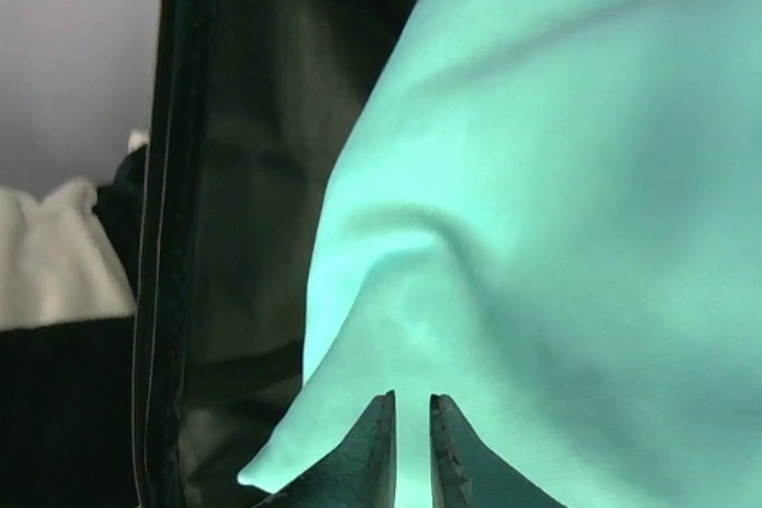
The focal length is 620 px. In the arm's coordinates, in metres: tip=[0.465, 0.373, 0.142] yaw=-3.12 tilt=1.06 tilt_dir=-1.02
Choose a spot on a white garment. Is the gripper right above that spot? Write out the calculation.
White garment: pixel (671, 244)
Spot straight below the gripper: (536, 385)
Gap right in the picture ≈ 0.039 m
Gap up in the picture ≈ 0.041 m
Picture right, in the arm's axes = (cos(yaw), sin(yaw)) = (cos(-3.12), sin(-3.12)) = (-1.000, -0.022)
Picture up, in the arm's axes = (-sin(yaw), cos(yaw)) = (0.022, -1.000)
Move = gap right * picture right + gap up * picture up = 0.039 * (-1.000, -0.022) + 0.041 * (0.022, -1.000) = (-0.038, -0.042) m
Target = tip + move = (0.465, 0.373) + (-0.038, -0.042) = (0.427, 0.331) m
Distance to move = sqrt((-0.038)^2 + (-0.042)^2) = 0.057 m
Lined up (within 0.02 m)? 0.057 >= 0.02, so no
